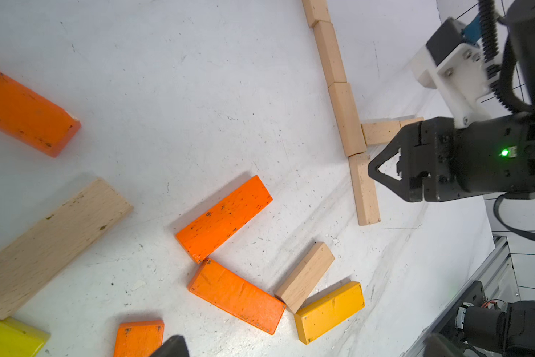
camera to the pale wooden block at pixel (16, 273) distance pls 14.5 cm
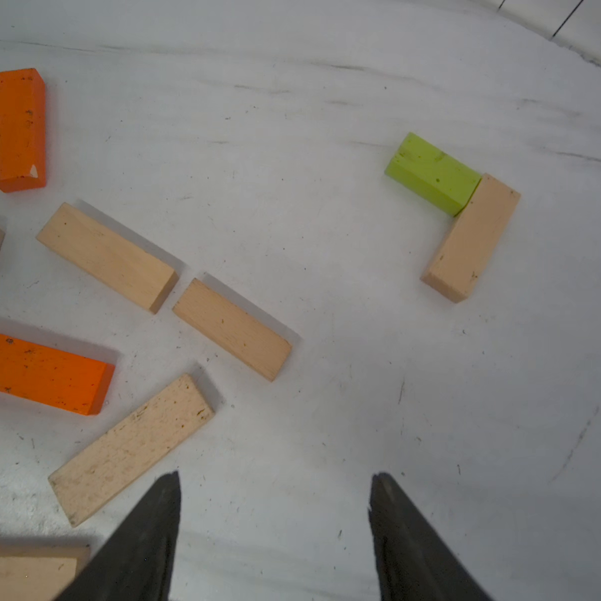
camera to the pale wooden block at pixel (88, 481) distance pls 18.1 cm
